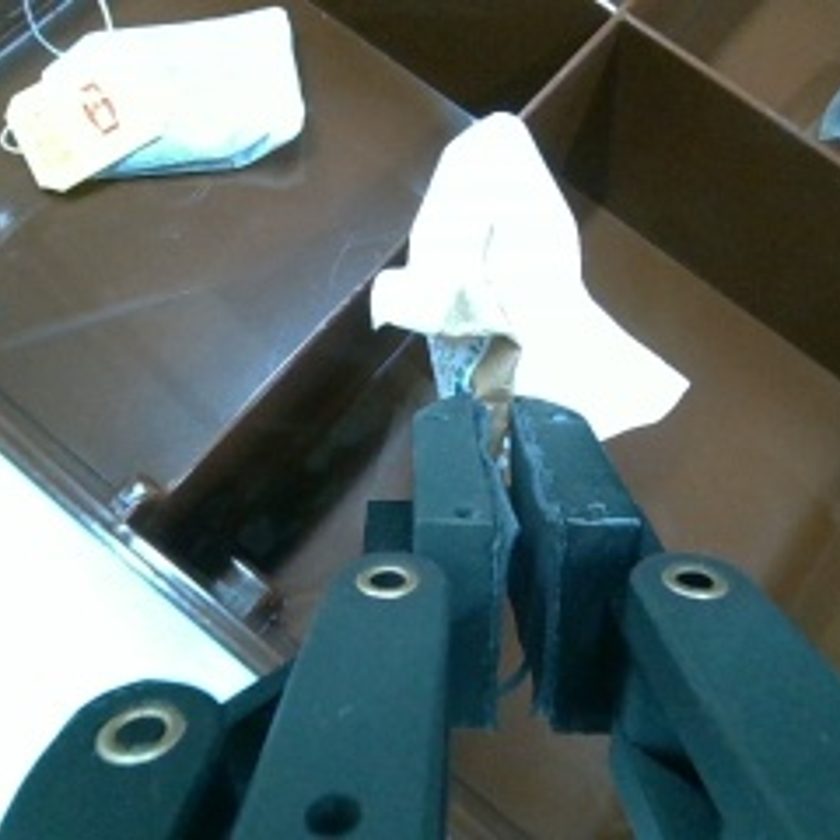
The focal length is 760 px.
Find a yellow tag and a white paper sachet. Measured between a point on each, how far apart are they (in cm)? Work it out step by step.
Yellow tag: pixel (78, 117), depth ≈ 17.1 cm
White paper sachet: pixel (484, 285), depth ≈ 10.3 cm
Difference in the image plane ≈ 10.0 cm
Depth difference = 17.1 - 10.3 = 6.8 cm
Distance = √(difference in the image plane² + depth difference²) = √(10.0² + 6.8²) = 12.1 cm
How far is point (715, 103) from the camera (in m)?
0.144
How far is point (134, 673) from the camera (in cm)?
14.6
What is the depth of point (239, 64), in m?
0.177
